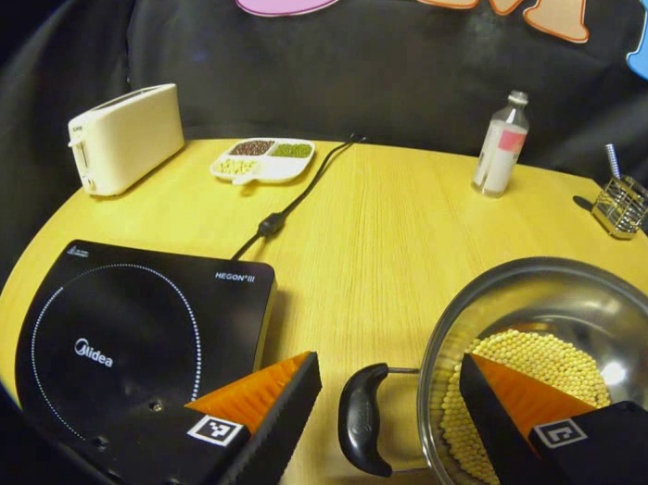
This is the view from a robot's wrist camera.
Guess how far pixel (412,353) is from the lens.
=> ~214 millimetres.
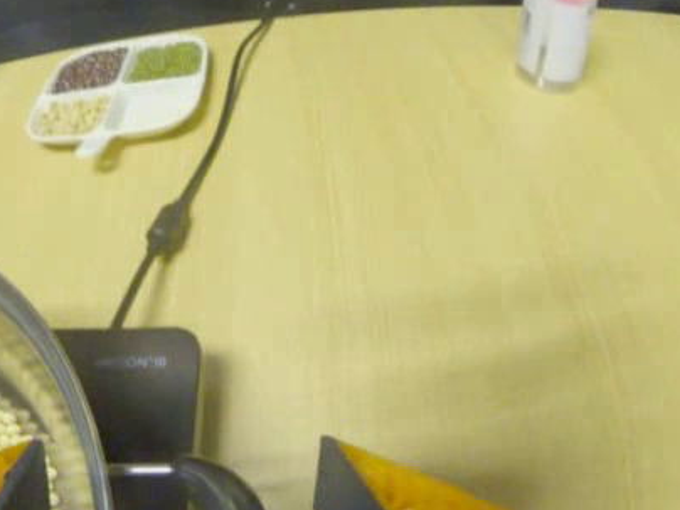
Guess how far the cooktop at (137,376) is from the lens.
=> ~215 millimetres.
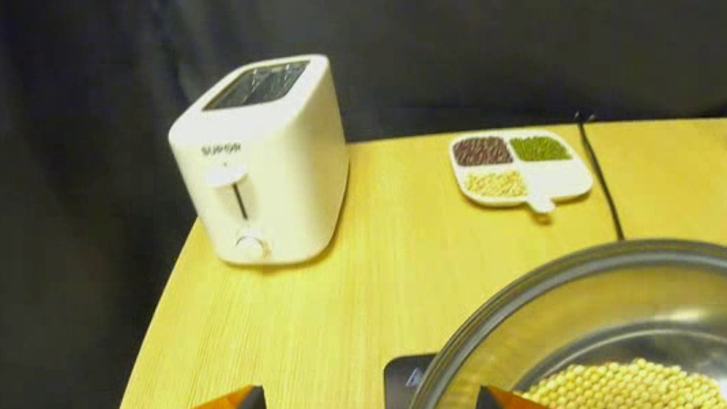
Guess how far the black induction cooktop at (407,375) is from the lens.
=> ~247 millimetres.
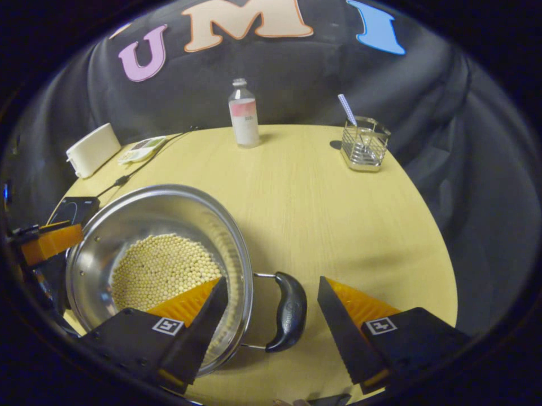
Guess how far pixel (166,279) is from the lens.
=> ~186 millimetres.
